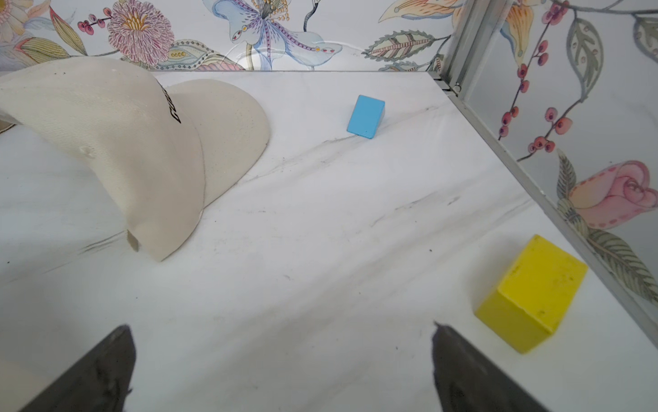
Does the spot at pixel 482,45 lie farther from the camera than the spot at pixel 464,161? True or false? true
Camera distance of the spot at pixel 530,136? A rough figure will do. 401 millimeters
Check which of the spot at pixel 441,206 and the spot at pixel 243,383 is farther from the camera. the spot at pixel 441,206
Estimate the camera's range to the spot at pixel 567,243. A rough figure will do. 270 millimeters
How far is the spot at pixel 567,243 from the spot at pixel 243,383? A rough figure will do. 257 millimeters
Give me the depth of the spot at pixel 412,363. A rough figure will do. 190 millimeters
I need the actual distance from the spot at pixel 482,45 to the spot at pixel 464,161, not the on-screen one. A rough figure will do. 231 millimeters
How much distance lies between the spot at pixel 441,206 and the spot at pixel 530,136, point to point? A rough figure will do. 209 millimeters
